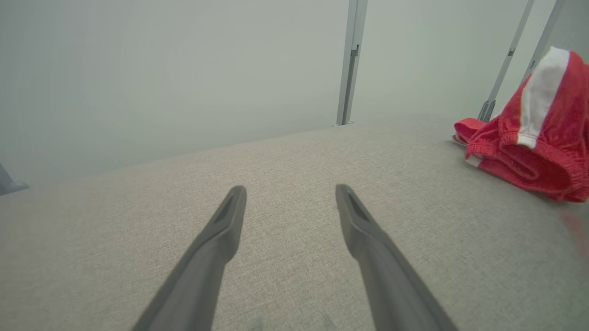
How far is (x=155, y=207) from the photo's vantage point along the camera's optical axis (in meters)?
0.255

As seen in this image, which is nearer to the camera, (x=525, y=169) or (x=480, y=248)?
(x=480, y=248)

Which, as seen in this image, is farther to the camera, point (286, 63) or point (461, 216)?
point (286, 63)

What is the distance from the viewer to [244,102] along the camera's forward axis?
686 millimetres

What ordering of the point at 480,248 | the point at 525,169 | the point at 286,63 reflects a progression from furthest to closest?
the point at 286,63, the point at 525,169, the point at 480,248

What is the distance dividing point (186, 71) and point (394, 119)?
541mm

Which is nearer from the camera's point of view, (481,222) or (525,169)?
(481,222)

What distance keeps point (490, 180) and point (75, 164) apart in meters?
0.901

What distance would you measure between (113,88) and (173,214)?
1.623 feet

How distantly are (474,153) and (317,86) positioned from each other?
0.549 meters

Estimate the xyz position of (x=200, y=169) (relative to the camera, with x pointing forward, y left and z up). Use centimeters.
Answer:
(32.9, 14.0, 0.9)

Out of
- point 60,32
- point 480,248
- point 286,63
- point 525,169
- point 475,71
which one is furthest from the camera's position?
point 475,71

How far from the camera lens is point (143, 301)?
166 millimetres

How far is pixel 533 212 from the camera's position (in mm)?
266

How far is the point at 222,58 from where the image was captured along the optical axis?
1.977 ft

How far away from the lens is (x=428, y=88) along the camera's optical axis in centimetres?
100.1

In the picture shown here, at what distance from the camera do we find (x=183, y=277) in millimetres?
61

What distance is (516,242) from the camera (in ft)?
0.743

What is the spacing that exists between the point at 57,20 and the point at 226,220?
2.217 ft

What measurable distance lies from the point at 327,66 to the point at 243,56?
0.929 ft

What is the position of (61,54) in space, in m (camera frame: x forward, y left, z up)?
(0.458, 0.512, 0.265)

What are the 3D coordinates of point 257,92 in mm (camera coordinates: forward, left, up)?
(689, 118, 255)

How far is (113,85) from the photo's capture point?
52.8cm
